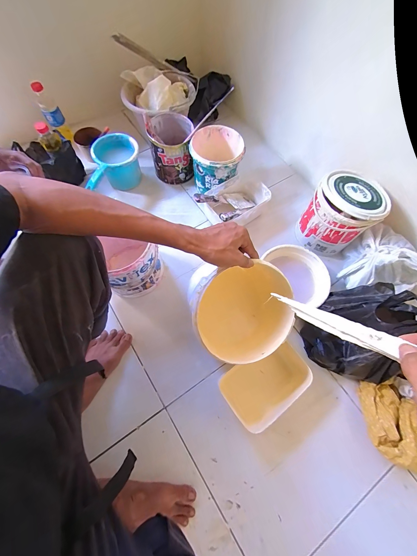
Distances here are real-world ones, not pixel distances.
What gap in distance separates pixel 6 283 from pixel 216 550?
2.120 feet

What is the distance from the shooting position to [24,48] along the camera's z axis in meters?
0.701

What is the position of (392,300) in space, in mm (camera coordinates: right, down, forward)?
(364, 45, 454)

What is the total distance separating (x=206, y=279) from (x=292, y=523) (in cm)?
56.3

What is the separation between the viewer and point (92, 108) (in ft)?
3.012

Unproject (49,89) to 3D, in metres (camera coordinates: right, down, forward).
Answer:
(-0.569, -0.676, 0.821)

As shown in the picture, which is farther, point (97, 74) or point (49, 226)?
point (97, 74)

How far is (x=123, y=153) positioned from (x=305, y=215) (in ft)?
2.102

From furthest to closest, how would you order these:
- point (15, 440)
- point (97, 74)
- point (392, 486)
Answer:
1. point (97, 74)
2. point (392, 486)
3. point (15, 440)

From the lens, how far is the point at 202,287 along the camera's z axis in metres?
0.425

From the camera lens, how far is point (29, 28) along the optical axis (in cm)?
65.7

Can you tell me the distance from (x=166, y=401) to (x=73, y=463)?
0.241 m

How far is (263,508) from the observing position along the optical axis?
19.83 inches

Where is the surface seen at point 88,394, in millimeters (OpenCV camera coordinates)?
(-275, 267, 525)

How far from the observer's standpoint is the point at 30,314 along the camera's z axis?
1.045 ft

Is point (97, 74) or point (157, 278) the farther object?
point (97, 74)

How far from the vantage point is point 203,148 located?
78.0cm

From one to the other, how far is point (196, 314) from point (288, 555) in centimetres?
53.8

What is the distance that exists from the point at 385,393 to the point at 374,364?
0.105 m

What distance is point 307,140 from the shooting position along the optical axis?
851 millimetres

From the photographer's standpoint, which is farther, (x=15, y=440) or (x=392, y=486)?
(x=392, y=486)

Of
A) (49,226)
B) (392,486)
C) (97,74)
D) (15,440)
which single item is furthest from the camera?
(97,74)

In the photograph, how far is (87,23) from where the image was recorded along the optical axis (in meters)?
0.650
